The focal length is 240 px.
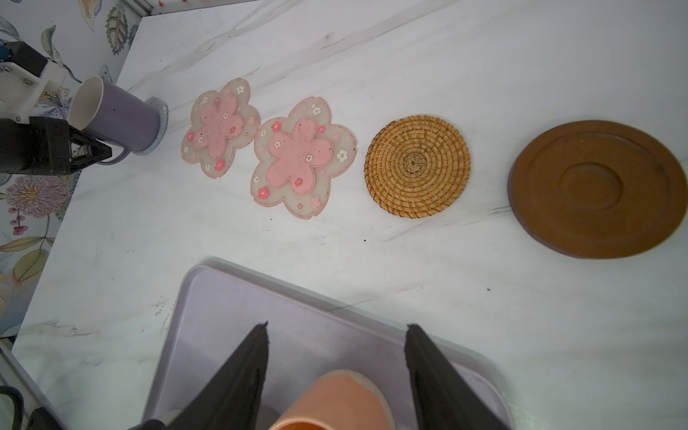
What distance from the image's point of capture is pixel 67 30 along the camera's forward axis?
483 mm

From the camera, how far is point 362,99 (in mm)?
301

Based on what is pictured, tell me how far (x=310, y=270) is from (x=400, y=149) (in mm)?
164

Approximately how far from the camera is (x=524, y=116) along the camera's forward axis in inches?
9.18

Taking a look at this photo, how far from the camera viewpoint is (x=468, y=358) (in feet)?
0.693

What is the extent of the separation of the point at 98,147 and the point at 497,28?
1.811ft

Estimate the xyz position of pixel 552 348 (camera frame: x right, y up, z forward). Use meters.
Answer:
(0.175, -0.107, 0.193)

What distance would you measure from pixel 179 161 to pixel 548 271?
49.7 centimetres

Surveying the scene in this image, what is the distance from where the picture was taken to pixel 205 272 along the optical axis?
33.1cm

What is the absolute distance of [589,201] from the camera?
0.197 metres

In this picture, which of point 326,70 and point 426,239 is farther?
point 326,70

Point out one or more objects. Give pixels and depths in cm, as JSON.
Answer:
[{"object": "knitted coaster", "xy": [163, 112], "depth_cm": 44.3}, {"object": "lavender mug", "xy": [119, 111], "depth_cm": 36.9}]

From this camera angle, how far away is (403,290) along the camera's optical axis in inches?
9.48

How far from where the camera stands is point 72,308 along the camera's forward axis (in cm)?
42.4

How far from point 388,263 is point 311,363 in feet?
0.424

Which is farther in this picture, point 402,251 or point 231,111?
point 231,111

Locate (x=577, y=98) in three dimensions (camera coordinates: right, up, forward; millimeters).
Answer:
(223, 92, 220)

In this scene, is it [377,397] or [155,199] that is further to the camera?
[155,199]
